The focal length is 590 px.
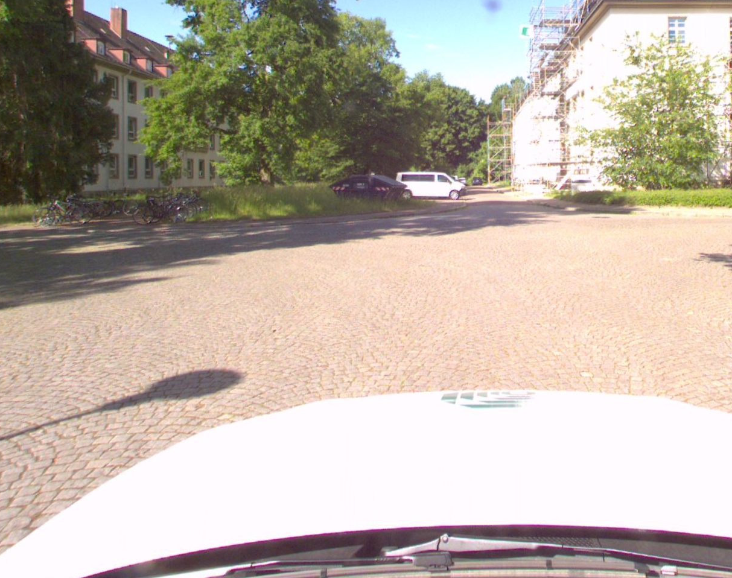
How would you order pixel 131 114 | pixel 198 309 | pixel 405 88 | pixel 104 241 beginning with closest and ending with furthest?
pixel 198 309
pixel 104 241
pixel 131 114
pixel 405 88

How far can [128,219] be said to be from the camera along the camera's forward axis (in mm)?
28229

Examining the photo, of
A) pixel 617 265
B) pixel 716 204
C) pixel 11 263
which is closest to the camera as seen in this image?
pixel 617 265

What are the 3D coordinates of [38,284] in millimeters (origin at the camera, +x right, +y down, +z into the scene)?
(-5108, -199, 10859)

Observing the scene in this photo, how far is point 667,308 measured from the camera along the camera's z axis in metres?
6.29

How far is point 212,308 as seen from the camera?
783cm

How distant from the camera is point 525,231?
15606 mm

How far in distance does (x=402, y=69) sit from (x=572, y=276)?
62.5m

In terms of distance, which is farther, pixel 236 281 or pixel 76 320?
pixel 236 281

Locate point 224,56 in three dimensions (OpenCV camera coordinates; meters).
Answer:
(-9.71, -16.12, 41.45)

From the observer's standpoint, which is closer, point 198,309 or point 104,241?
point 198,309

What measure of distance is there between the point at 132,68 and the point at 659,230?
5711 cm

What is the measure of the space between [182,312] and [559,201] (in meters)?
29.9

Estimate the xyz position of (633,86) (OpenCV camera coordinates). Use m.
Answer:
(13.77, -10.03, 26.90)

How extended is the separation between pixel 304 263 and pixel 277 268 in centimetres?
70

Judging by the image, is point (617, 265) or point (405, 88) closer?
point (617, 265)

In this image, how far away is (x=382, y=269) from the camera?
10.2 m

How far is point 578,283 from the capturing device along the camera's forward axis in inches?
315

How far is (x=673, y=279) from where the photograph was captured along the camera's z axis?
26.5 ft

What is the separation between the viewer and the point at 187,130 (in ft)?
137

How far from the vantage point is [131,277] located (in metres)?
10.9

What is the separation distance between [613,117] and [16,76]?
28867 mm

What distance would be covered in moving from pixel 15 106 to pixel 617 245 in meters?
27.1
